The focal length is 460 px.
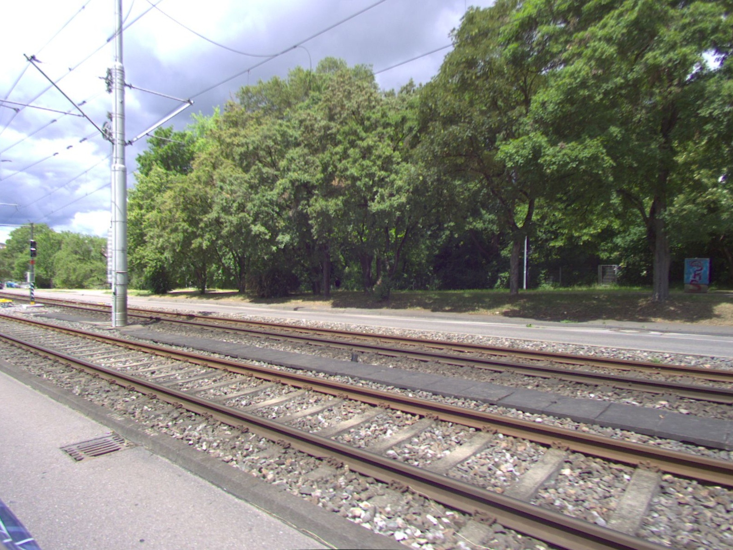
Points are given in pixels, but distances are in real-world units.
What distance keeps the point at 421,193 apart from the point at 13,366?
512 inches

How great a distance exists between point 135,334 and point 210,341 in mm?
3137

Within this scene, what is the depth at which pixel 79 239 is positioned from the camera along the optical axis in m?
76.4

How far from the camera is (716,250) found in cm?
2240

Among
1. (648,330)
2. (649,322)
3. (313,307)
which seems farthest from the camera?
(313,307)

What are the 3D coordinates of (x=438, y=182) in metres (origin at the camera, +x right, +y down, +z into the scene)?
(2.37, -2.96, 15.16)

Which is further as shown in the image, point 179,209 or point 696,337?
point 179,209

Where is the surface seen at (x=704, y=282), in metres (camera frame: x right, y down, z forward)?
(13.18, 0.29, 18.33)

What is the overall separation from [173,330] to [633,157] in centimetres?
1370

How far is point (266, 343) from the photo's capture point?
988 cm

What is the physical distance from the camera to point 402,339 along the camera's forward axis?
1000 cm

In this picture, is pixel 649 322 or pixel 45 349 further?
pixel 649 322

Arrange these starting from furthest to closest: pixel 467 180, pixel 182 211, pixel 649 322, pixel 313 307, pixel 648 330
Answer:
pixel 182 211
pixel 313 307
pixel 467 180
pixel 649 322
pixel 648 330

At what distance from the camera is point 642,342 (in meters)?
9.59

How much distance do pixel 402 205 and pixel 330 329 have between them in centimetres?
704

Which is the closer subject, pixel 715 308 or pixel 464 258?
pixel 715 308

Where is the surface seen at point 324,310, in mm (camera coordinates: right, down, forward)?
(-1930, 1531, 20597)

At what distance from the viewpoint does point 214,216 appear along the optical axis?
24.4m

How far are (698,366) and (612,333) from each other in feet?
16.5

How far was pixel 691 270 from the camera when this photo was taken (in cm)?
1859

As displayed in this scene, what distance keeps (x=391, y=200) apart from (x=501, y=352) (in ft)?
31.9

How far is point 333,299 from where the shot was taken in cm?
2343

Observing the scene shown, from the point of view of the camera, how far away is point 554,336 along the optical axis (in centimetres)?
1084
